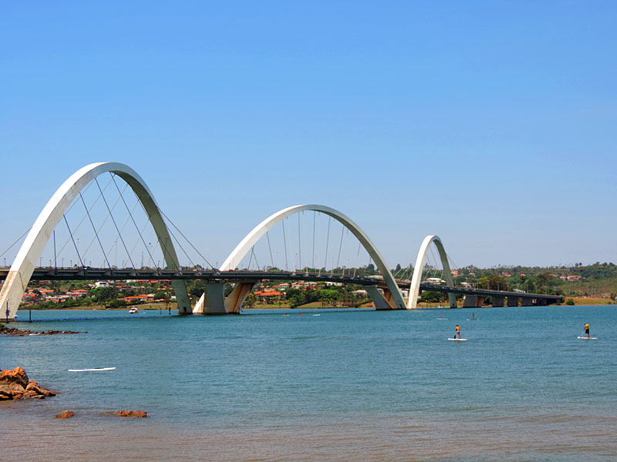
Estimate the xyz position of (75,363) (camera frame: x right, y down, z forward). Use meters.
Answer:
(-11.30, 6.47, 36.72)

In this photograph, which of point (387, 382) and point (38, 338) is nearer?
point (387, 382)

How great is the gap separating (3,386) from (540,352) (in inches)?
1173

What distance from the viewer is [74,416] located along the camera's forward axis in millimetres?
21453

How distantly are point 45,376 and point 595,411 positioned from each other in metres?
21.6

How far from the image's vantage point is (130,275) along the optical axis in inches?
2936

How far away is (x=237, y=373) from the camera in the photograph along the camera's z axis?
3303cm

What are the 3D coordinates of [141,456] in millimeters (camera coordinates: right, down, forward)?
(-3634, 4926, 16438)

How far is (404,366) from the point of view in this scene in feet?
117

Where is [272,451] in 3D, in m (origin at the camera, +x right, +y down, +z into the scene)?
(-0.80, 4.96, 16.95)

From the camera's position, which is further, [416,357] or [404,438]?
[416,357]

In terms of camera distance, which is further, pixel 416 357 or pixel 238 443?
pixel 416 357

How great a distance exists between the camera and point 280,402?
956 inches

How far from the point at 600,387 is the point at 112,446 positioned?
17945mm

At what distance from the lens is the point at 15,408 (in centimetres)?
2281

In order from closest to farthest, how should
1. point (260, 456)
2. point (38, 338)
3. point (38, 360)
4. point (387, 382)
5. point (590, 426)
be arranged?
point (260, 456), point (590, 426), point (387, 382), point (38, 360), point (38, 338)

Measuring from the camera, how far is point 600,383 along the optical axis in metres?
28.3

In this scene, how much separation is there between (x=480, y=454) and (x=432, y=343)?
1385 inches

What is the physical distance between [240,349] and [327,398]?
21.4 metres

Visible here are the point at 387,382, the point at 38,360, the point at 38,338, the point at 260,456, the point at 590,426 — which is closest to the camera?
the point at 260,456

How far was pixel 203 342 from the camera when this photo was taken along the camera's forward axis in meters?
51.8

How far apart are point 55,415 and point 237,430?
5828 millimetres

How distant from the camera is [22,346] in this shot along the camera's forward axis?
46.0 meters
